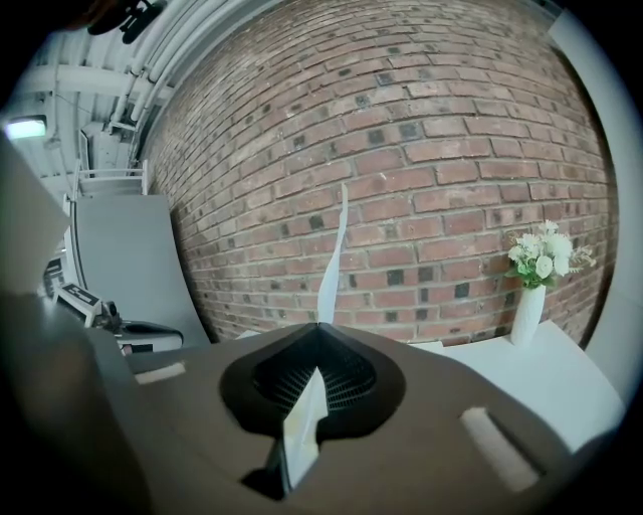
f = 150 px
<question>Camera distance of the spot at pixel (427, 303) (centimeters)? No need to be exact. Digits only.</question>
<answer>35</answer>
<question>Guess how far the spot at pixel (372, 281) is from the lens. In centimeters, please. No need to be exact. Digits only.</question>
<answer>39</answer>
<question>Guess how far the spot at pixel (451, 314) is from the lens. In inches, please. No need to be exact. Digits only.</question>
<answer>13</answer>
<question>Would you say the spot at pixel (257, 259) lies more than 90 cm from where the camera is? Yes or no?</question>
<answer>No.</answer>
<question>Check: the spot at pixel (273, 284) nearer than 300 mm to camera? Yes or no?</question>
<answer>No.</answer>
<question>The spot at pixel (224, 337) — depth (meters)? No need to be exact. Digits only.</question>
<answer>0.76</answer>
